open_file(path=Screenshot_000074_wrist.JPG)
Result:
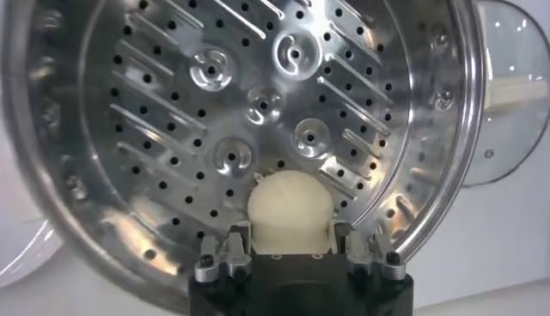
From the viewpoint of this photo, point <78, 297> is 38.1 cm away.
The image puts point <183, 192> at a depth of 23.5 cm.
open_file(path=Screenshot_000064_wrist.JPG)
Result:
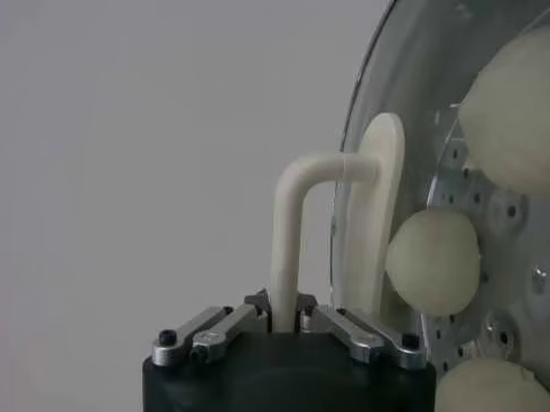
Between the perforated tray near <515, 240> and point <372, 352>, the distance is 12.4 cm.
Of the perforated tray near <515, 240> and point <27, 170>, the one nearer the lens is the perforated tray near <515, 240>.
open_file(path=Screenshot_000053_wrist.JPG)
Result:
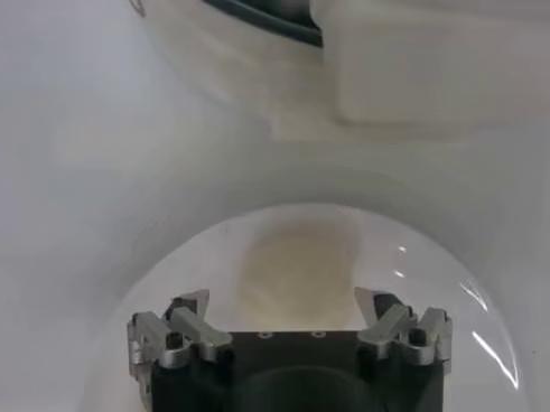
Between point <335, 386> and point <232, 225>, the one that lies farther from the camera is point <232, 225>.
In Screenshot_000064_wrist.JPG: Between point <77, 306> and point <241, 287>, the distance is 24.6 cm.
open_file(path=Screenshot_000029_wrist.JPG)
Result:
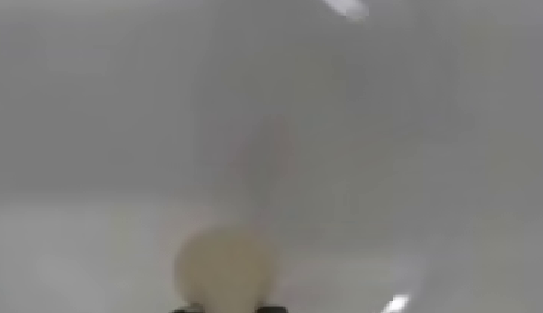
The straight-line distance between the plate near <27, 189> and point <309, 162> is 15.7 cm.
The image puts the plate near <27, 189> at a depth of 24.5 cm.
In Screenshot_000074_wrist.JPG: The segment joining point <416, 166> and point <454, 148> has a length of 3.5 cm.
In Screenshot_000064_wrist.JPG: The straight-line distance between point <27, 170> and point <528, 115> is 57.1 cm.
